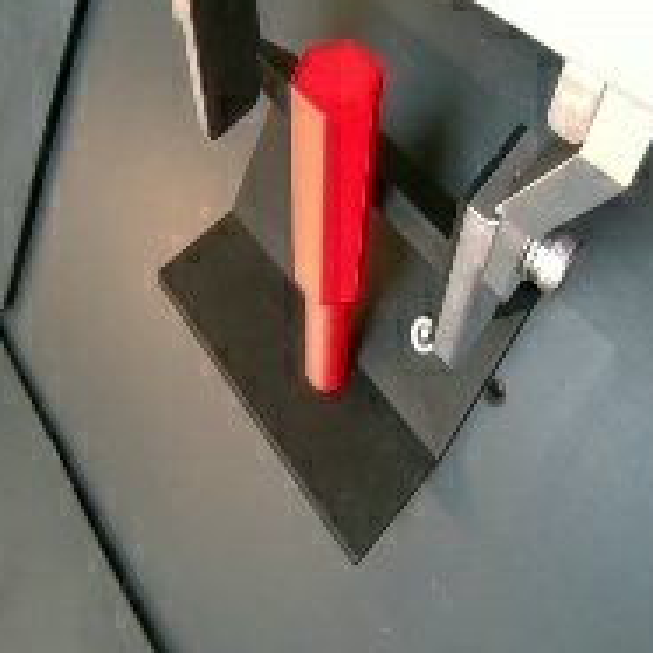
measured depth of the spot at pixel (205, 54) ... 14.6 cm
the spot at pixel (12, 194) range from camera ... 33.5 cm
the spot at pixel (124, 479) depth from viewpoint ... 31.0 cm
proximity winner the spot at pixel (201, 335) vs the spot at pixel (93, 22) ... the spot at pixel (201, 335)
